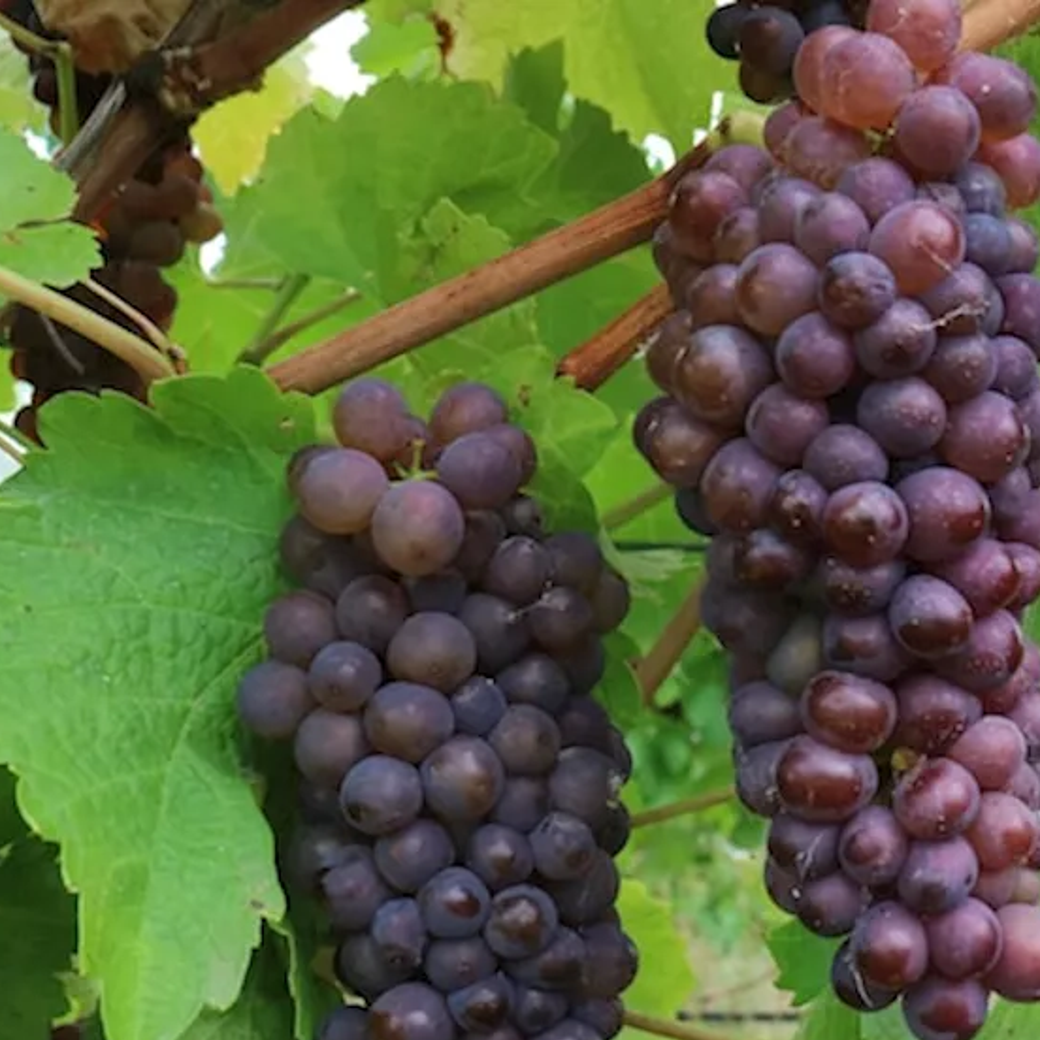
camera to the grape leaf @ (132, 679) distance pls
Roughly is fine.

56 centimetres

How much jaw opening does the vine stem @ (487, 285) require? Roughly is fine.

1 centimetre

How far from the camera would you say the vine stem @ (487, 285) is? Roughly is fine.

59 centimetres

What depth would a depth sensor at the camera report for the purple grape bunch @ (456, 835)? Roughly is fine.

56 centimetres

